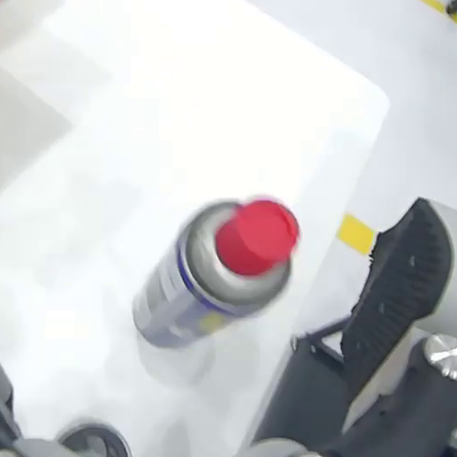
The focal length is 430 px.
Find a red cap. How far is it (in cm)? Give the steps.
Location: (258, 236)
Endpoints: (229, 267), (287, 208)
Size in the image = √((287 - 229)² + (267 - 208)²) = 83 px
True size ≈ 4.0 cm
Depth = focal length · true size / size in the image = 430 · 4.0 / 83 = 20.7 cm
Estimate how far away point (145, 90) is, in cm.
46.7
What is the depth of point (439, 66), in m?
1.716
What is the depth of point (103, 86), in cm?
45.8
